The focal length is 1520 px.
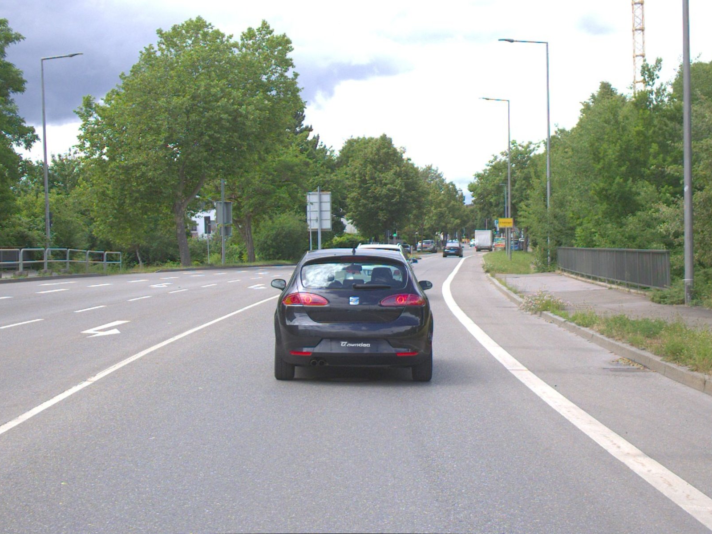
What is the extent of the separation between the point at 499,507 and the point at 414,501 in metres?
0.52

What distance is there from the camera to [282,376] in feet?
54.6

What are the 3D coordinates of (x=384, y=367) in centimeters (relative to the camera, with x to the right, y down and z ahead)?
(29, 103, 1576)

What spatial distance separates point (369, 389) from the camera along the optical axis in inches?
604

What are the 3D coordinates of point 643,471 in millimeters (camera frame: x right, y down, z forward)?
(1888, 1333, 10052)

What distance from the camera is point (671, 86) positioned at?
59.6 meters

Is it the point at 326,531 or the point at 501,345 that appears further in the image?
the point at 501,345

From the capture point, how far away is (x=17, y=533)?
25.4ft

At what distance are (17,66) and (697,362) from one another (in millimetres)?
48684

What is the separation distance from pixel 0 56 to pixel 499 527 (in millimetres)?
53139

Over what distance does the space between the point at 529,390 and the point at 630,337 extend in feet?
22.1

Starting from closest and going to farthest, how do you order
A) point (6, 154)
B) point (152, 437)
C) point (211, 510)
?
1. point (211, 510)
2. point (152, 437)
3. point (6, 154)

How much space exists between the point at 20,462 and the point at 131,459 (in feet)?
2.42

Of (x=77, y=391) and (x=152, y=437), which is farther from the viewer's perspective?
(x=77, y=391)

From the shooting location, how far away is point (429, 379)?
53.5 ft

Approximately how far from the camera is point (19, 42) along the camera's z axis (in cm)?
6081

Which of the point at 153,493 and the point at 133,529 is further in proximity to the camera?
the point at 153,493

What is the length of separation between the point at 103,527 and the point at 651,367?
11655 mm

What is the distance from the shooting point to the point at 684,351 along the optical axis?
18.1 metres

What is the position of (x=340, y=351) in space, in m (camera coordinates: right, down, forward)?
(-0.16, 0.85, 15.52)

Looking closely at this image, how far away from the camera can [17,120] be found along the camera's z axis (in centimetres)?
5740

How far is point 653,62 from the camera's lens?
59872mm

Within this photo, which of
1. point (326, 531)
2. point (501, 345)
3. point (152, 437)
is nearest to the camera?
point (326, 531)
